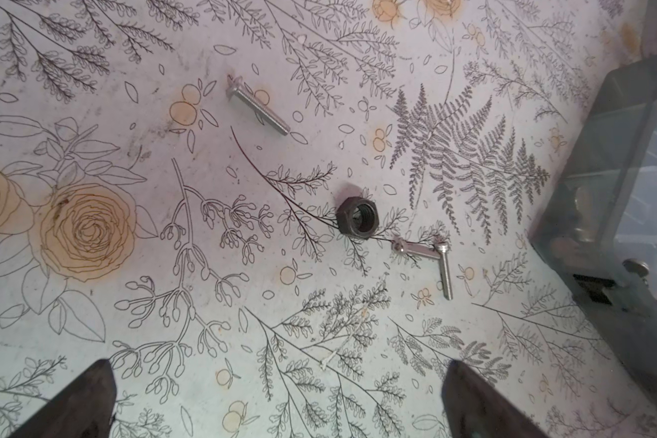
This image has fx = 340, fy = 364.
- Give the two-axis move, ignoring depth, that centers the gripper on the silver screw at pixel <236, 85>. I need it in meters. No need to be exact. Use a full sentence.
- Centering the claw on the silver screw at pixel <236, 85> means moving it 0.02 m left and 0.05 m up.
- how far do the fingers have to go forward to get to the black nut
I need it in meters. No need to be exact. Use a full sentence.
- The forward offset of the black nut from the gripper's fingertips along the tool axis is 0.10 m.
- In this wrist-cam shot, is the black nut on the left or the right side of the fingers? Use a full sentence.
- For alignment with the black nut, the direction of travel is right.
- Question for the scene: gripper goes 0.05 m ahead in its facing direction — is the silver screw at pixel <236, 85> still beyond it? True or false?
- True.
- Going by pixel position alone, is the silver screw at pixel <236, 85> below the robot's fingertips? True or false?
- False.
